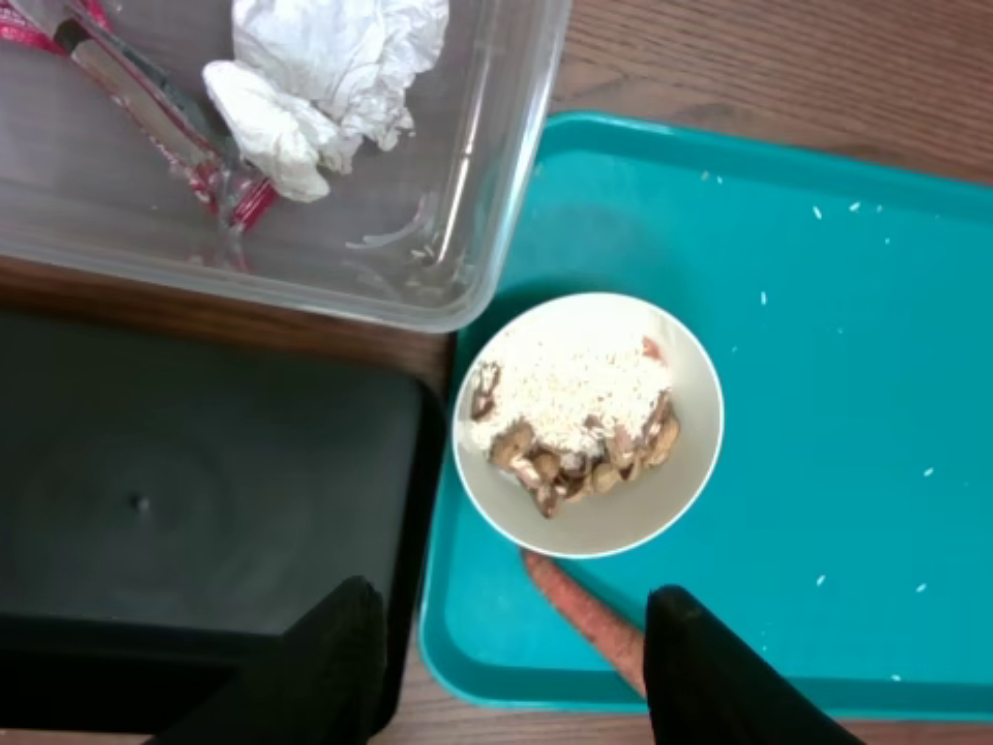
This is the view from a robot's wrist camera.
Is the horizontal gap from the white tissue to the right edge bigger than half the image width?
yes
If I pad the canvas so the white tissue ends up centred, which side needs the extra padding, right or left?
left
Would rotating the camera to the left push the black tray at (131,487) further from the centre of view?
no
